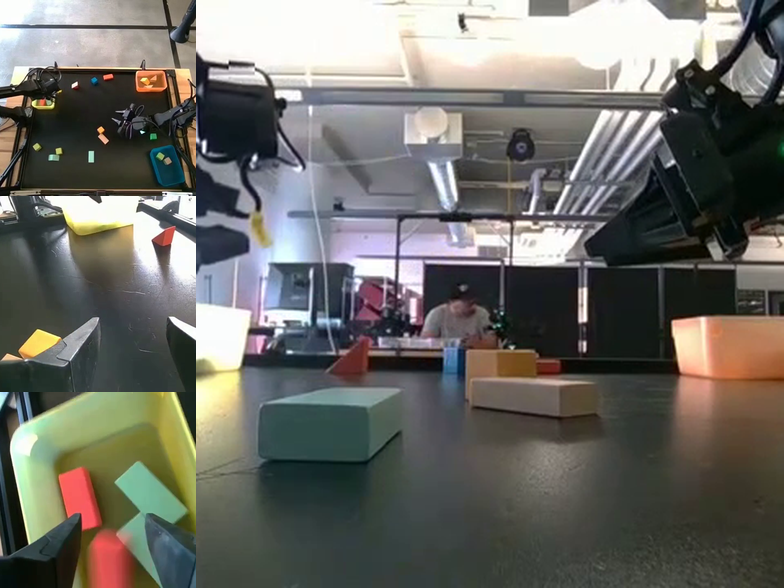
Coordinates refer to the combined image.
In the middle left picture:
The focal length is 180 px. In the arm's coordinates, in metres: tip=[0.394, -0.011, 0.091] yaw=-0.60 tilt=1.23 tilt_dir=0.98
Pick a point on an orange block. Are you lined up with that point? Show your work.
Orange block: at (39, 343)
Where the gripper would land, going straight down: (132, 390)
Error right in the image: about -0.092 m
Error up in the image: about 0.034 m
Image right, in the arm's axes = (cos(yaw), sin(yaw)) = (cos(-0.60), sin(-0.60)) = (0.825, -0.565)
Image up, in the arm's axes = (-sin(yaw), cos(yaw)) = (0.565, 0.825)
Move = error right * image right + error up * image up = -0.092 * (0.825, -0.565) + 0.034 * (0.565, 0.825) = (-0.057, 0.080) m
Goal = tip + move = (0.394, -0.011) + (-0.057, 0.080) = (0.337, 0.069) m
Distance to move = sqrt((-0.057)^2 + 0.080^2) = 0.098 m
Lined up (within 0.02 m)? 0.098 >= 0.02, so no
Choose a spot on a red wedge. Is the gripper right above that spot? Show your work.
Red wedge: at (164, 235)
Where the gripper would land, going straight down: (132, 390)
Error right in the image: about 0.086 m
Error up in the image: about 0.301 m
Image right, in the arm's axes = (cos(yaw), sin(yaw)) = (cos(-0.60), sin(-0.60)) = (0.825, -0.565)
Image up, in the arm's axes = (-sin(yaw), cos(yaw)) = (0.565, 0.825)
Move = error right * image right + error up * image up = 0.086 * (0.825, -0.565) + 0.301 * (0.565, 0.825) = (0.241, 0.200) m
Goal = tip + move = (0.394, -0.011) + (0.241, 0.200) = (0.635, 0.189) m
Distance to move = sqrt(0.241^2 + 0.200^2) = 0.313 m
Lined up (within 0.02 m)? 0.313 >= 0.02, so no
